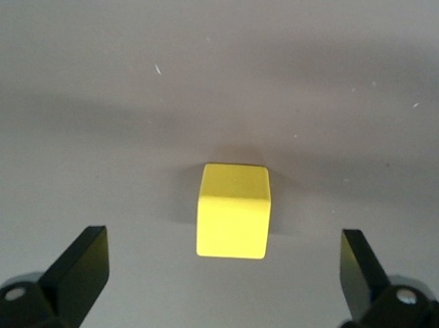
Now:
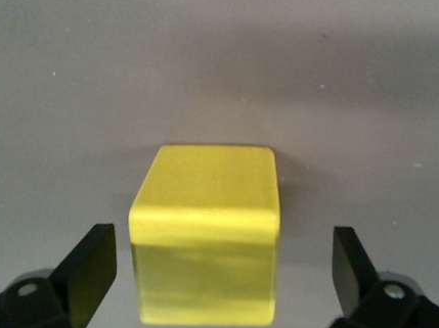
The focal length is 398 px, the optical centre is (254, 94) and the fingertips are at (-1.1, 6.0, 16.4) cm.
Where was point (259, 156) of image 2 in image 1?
[260, 171]
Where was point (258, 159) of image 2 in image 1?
[259, 173]
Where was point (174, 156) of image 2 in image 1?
[214, 170]
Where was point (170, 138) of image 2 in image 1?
[210, 158]
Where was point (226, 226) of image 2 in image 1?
[245, 207]
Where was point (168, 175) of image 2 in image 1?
[213, 180]
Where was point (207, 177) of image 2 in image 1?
[234, 182]
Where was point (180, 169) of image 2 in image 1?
[219, 177]
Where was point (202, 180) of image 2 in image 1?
[231, 184]
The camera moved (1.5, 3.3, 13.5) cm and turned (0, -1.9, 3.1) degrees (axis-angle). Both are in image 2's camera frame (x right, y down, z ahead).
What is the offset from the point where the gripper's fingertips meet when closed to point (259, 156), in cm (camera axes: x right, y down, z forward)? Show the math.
Match in image 1: (260, 171)
Lens distortion: small
With the camera's turn undone = (260, 171) rotated by (0, 1.9, -3.1) degrees = (277, 170)
Parallax in x = 277 − 259 = 18 px
Pixels from centre = 277 − 254 = 23 px
Depth = (focal length × move right − pixels from centre × move ahead) ÷ parallax = (398 × 1.5 − 23 × 13.5) ÷ 18 = (597 − 310.5) ÷ 18 = 286.5 ÷ 18 = 15.9 cm
Right of the camera = (x − centre x) × depth ÷ focal length = (259 − 254) × 15.9 ÷ 398 = 0.2 cm
Down from the camera = (y − centre y) × depth ÷ focal length = (156 − 94) × 15.9 ÷ 398 = 2.5 cm
Offset = (right, down, depth) − fingertips = (0.2, 2.5, 15.9) − (-1.1, 6.0, 16.4) = (1.3, -3.5, -0.5) cm
Between the fingers? no
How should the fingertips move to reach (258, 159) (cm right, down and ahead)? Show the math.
Match in image 1: (259, 173)
Lens distortion: small
With the camera's turn undone = (259, 173) rotated by (0, 1.9, -3.1) degrees = (276, 172)
Parallax in x = 276 − 258 = 18 px
Pixels from centre = 276 − 254 = 22 px
Depth = (focal length × move right − pixels from centre × move ahead) ÷ parallax = (398 × 1.5 − 22 × 13.5) ÷ 18 = (597 − 297) ÷ 18 = 300 ÷ 18 = 16.7 cm
Right of the camera = (x − centre x) × depth ÷ focal length = (258 − 254) × 16.7 ÷ 398 = 0.2 cm
Down from the camera = (y − centre y) × depth ÷ focal length = (159 − 94) × 16.7 ÷ 398 = 2.7 cm
Offset = (right, down, depth) − fingertips = (0.2, 2.7, 16.7) − (-1.1, 6.0, 16.4) = (1.3, -3.3, 0.3) cm
Between the fingers? no
